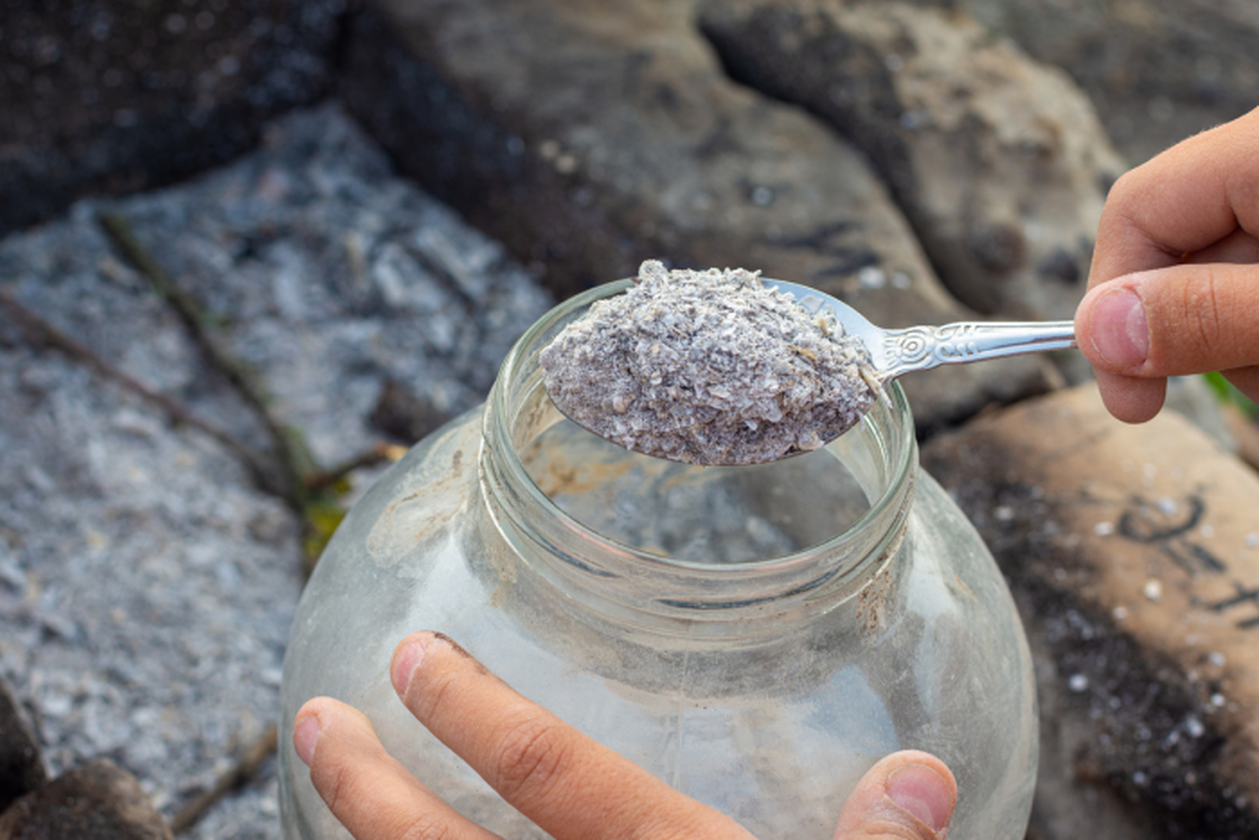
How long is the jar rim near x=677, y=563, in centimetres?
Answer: 8.1 centimetres.
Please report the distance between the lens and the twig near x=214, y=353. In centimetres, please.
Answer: 56.5 centimetres.
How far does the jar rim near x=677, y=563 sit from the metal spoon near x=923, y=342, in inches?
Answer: 3.0 inches.
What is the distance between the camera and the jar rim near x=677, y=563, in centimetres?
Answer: 26.7 centimetres.
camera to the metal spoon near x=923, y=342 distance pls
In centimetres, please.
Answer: 30.5 centimetres.
